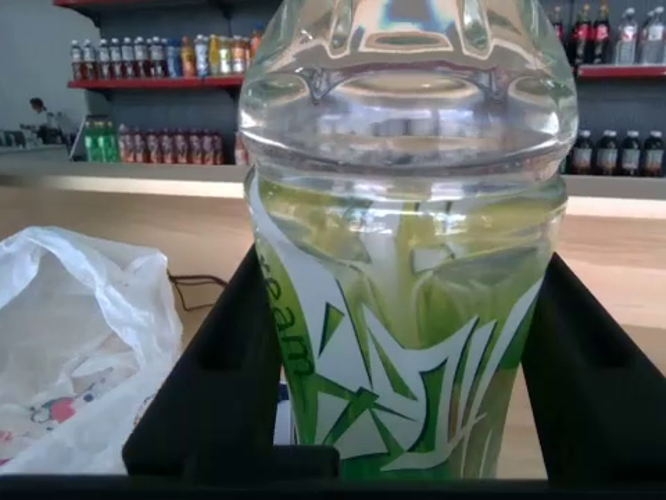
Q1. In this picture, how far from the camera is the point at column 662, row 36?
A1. about 150.9 cm

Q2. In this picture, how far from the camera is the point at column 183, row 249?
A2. about 69.3 cm

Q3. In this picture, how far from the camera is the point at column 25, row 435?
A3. about 36.5 cm

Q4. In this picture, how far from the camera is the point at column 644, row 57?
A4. about 154.7 cm

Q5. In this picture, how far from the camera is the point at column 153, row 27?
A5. about 223.7 cm

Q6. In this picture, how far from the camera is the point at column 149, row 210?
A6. about 67.8 cm

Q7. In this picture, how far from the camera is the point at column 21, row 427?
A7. about 37.5 cm

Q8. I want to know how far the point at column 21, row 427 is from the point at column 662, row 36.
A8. about 202.0 cm

